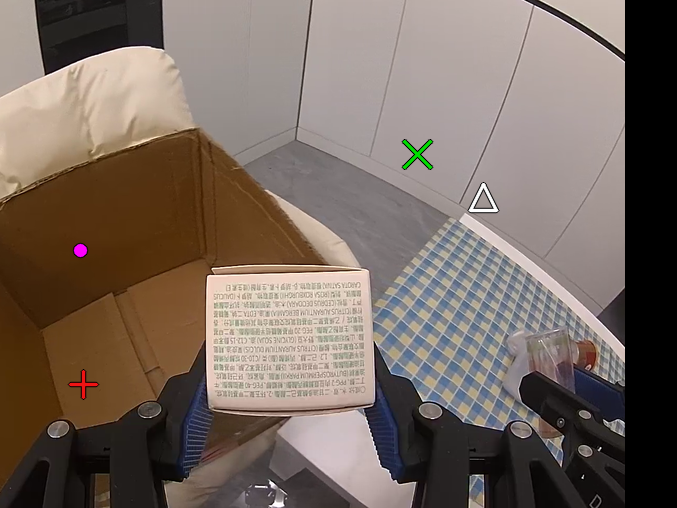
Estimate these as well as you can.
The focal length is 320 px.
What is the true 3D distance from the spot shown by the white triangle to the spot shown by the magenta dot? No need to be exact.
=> It comes to 135cm.
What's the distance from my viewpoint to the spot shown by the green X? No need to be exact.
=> Estimated at 128cm.
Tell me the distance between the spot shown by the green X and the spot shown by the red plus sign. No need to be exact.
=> Best guess: 136cm.
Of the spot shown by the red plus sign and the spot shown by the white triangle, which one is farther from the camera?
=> That would be the spot shown by the white triangle.
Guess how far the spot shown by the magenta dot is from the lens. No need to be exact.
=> Looks like 30cm.
